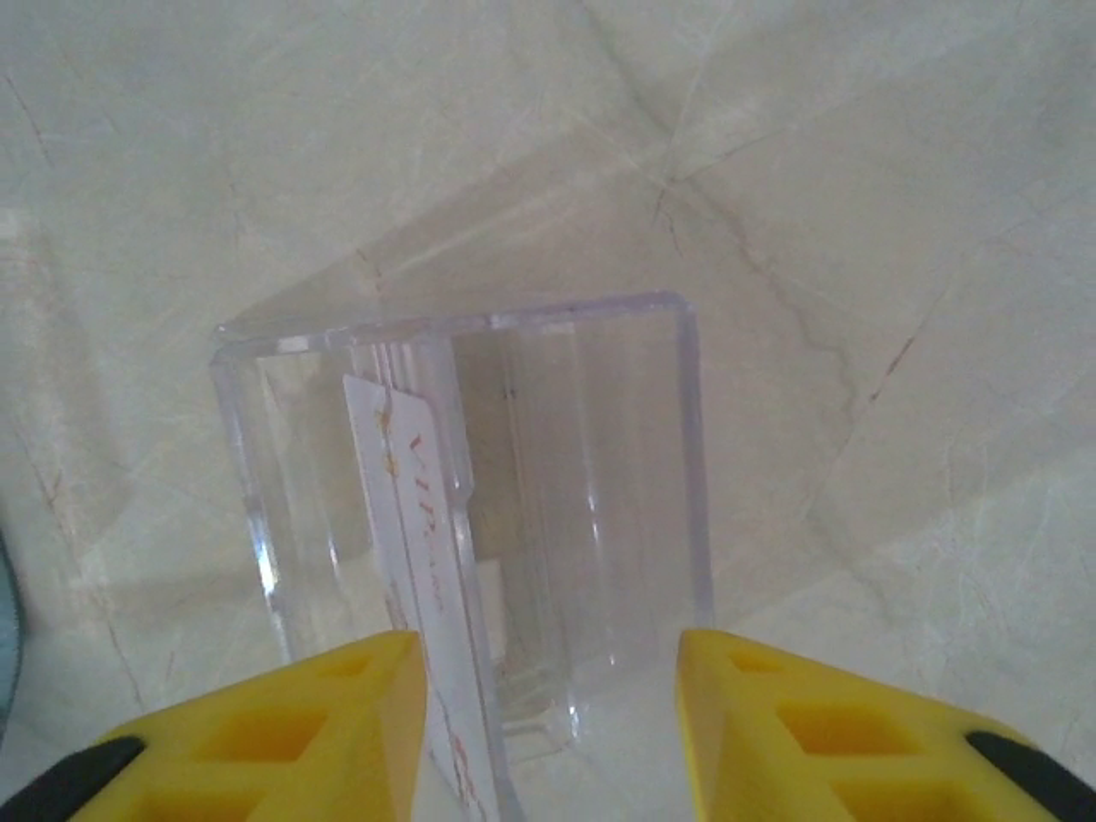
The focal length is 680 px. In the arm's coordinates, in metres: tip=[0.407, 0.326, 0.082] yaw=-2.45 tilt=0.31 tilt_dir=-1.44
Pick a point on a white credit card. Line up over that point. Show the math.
White credit card: pixel (420, 516)
Where the gripper would land: (501, 514)
Offset right in the picture ≈ -0.017 m
Offset up in the picture ≈ 0.015 m
Picture right, in the arm's axes = (cos(yaw), sin(yaw)) = (cos(-2.45), sin(-2.45)) = (-0.770, -0.638)
Picture up, in the arm's axes = (-sin(yaw), cos(yaw)) = (0.638, -0.770)
Move = offset right × picture right + offset up × picture up = -0.017 × (-0.770, -0.638) + 0.015 × (0.638, -0.770) = (0.023, -0.001) m
New position = tip + move = (0.407, 0.326) + (0.023, -0.001) = (0.430, 0.325) m
Distance to move = √(0.023² + (-0.001)²) = 0.023 m
Lined up already (within 0.02 m)? 0.023 ≥ 0.02, so no
